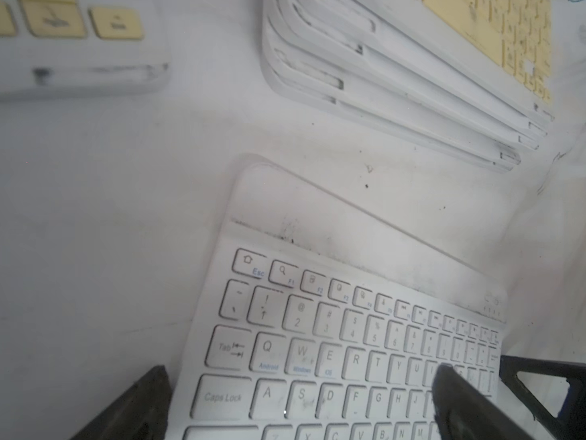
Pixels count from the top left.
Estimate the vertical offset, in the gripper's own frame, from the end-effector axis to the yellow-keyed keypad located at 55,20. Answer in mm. 104 mm up
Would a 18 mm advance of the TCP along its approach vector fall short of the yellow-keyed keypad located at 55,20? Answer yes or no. Yes
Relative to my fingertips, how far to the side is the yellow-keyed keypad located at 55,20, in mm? 76 mm left
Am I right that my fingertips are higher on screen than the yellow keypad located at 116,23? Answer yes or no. No
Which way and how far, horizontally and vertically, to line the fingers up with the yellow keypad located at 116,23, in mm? 63 mm left; 105 mm up
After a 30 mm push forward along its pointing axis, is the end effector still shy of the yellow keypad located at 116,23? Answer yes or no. Yes
